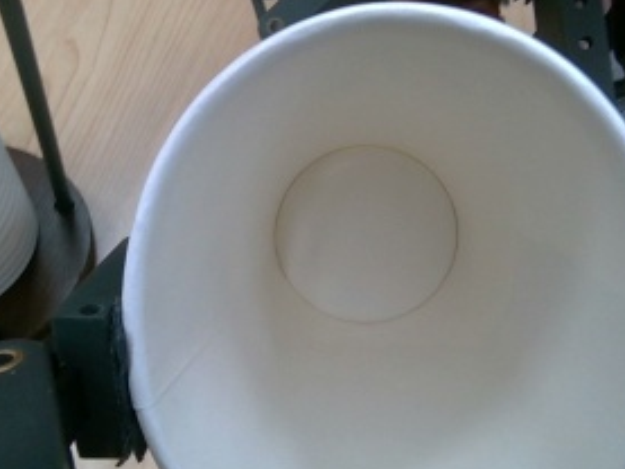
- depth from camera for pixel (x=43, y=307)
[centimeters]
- 19.4cm from the camera.
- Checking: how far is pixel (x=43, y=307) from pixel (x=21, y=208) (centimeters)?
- ~4.1cm
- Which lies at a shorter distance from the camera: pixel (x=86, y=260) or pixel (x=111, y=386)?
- Pretty sure it's pixel (x=111, y=386).
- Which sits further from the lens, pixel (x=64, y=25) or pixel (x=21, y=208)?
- The more distant is pixel (x=64, y=25).
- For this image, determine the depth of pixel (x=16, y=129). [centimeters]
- It's about 24.4cm away.
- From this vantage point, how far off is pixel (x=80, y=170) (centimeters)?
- It's about 24.1cm away.
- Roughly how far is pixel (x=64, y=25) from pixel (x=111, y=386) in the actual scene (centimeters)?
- approx 28.8cm
